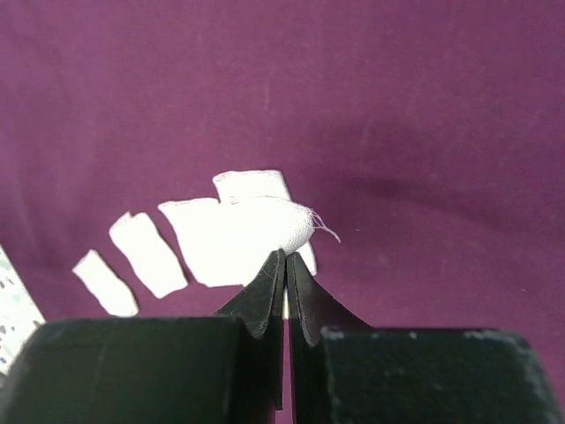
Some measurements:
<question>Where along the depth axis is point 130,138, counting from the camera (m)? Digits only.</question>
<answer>0.230</answer>
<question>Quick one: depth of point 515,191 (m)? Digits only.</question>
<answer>0.153</answer>
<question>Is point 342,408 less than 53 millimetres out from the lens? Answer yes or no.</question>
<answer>Yes</answer>
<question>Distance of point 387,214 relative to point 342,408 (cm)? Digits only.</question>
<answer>16.1</answer>
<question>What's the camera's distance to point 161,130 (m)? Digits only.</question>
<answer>0.217</answer>
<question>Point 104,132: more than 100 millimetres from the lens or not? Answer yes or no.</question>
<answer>Yes</answer>
